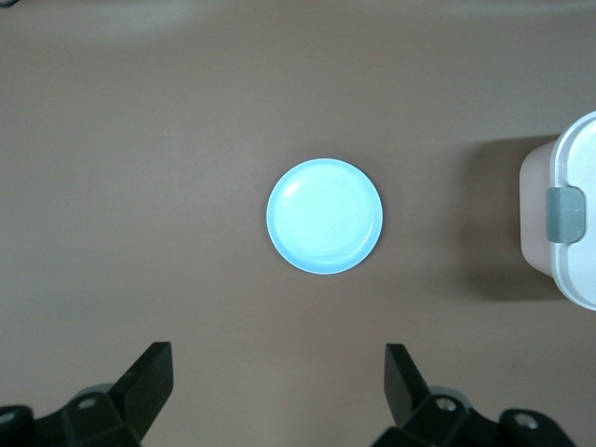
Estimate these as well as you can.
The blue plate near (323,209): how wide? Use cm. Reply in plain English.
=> The physical width of the blue plate near (323,209) comes out to 18.6 centimeters.
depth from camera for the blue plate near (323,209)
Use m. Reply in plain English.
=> The blue plate near (323,209) lies at roughly 0.590 meters from the camera.
